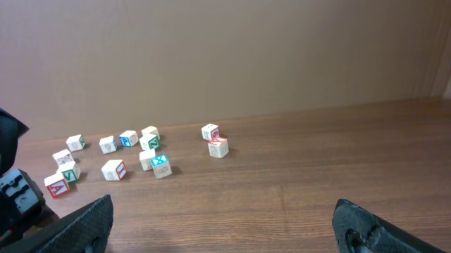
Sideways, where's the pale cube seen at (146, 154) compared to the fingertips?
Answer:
Left 15.8cm
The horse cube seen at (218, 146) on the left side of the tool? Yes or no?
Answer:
Yes
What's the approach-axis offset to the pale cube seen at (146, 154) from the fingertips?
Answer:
32.2cm
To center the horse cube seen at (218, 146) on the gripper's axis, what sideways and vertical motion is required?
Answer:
Left 1.1cm, down 15.6cm
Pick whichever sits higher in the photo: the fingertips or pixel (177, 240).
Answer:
The fingertips
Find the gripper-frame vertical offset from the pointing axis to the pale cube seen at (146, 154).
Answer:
Down 17.3cm
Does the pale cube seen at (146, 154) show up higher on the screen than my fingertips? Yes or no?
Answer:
Yes
